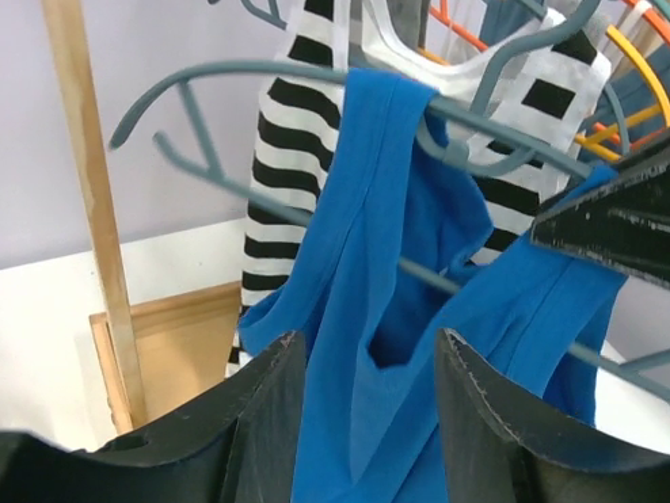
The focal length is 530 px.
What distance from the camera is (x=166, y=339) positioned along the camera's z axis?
68.0 cm

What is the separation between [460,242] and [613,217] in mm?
84

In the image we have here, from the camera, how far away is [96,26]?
0.592 m

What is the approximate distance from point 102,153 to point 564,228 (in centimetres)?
27.5

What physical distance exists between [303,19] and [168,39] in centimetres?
27.4

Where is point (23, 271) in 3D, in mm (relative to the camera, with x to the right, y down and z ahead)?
(-417, 28, 729)

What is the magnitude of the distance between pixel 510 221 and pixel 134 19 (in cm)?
47.0

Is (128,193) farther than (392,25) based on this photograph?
Yes

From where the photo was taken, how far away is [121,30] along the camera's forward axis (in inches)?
23.85

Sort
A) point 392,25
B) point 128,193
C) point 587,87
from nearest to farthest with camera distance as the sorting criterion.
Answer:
point 587,87 → point 392,25 → point 128,193

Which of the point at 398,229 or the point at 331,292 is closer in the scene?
the point at 398,229

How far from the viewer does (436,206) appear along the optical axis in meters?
0.273

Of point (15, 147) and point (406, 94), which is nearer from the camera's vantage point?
point (406, 94)

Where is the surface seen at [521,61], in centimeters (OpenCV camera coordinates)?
(12.9, -13.1, 36.3)

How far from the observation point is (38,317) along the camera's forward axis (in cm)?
68.1

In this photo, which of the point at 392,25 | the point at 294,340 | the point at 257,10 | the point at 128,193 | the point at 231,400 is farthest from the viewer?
the point at 128,193

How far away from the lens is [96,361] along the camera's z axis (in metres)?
0.650

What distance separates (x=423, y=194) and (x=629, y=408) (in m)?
0.641

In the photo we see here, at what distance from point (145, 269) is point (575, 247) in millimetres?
653

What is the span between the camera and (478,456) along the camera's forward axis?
8.7cm

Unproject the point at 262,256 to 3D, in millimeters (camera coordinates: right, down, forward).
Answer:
(-72, 6, 538)

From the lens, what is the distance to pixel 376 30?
1.383 ft

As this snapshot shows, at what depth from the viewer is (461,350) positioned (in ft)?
0.403
